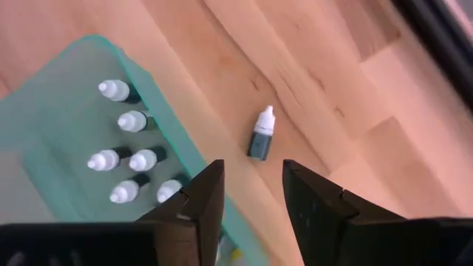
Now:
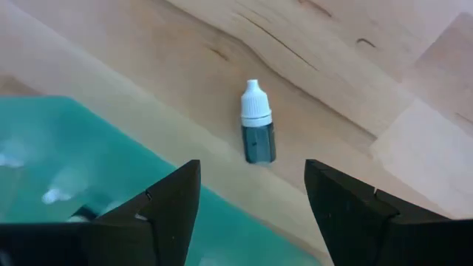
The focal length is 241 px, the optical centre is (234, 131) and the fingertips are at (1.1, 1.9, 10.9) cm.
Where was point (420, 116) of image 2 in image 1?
[359, 168]
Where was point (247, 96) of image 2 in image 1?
[264, 114]
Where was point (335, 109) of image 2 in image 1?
[311, 145]
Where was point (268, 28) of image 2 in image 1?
[288, 82]
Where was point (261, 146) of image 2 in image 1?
[260, 148]
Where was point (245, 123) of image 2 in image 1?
[256, 129]
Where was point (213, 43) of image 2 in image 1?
[253, 77]
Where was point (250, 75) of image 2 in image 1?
[269, 103]
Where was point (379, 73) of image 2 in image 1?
[342, 132]
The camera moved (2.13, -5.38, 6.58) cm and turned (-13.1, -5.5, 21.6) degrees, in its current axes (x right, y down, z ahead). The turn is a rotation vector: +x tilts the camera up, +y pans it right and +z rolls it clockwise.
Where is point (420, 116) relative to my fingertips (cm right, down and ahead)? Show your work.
Match in image 1: (359, 168)
Lens distortion: small
Without the rotation = (359, 168) rotated by (13.1, 5.5, -21.6) degrees = (386, 58)
Disparity in y = 58 - 116 = -58 px
Pixels from centre = 58 - 131 = -73 px
Depth = (focal length × move down - pixels from centre × move ahead) / disparity = (241 × (-5.38) - (-73) × 6.58) / (-58) = (-1296.58 - (-480.34)) / (-58) = -816.24 / (-58) = 14.1 cm
Right of the camera = (x - centre x) × depth / focal length = (420 - 234) × 14.1 / 241 = 10.9 cm
Down from the camera = (y - centre y) × depth / focal length = (116 - 131) × 14.1 / 241 = -0.9 cm
From the fingertips = (right, down, depth) - fingertips = (10.9, -0.9, 14.1) - (1.1, 1.9, 10.9) = (9.8, -2.8, 3.2) cm
Between the fingers? no
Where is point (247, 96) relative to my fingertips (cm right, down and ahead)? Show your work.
Match in image 1: (264, 114)
Lens distortion: small
Without the rotation = (264, 114) rotated by (13.1, 5.5, -21.6) degrees = (270, 42)
Disparity in y = 42 - 96 = -54 px
Pixels from centre = 42 - 131 = -89 px
Depth = (focal length × move down - pixels from centre × move ahead) / disparity = (241 × (-5.38) - (-89) × 6.58) / (-54) = (-1296.58 - (-585.62)) / (-54) = -710.96 / (-54) = 13.2 cm
Right of the camera = (x - centre x) × depth / focal length = (247 - 234) × 13.2 / 241 = 0.7 cm
Down from the camera = (y - centre y) × depth / focal length = (96 - 131) × 13.2 / 241 = -1.9 cm
From the fingertips = (right, down, depth) - fingertips = (0.7, -1.9, 13.2) - (1.1, 1.9, 10.9) = (-0.4, -3.8, 2.3) cm
Between the fingers? no
